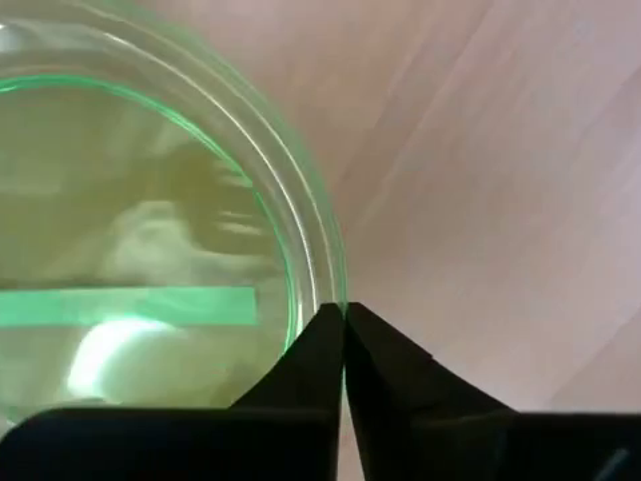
### The lime plate @ <95, 239> — depth? No need to be exact.
122 mm

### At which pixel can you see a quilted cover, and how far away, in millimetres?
not in view

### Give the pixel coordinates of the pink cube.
not in view

### Between point <48, 120> and point <261, 112>, how far is it? No need to be exact.
57 mm

### Need to know how much deeper point <548, 257> is than point <190, 432>. No need to be exact.
97 mm

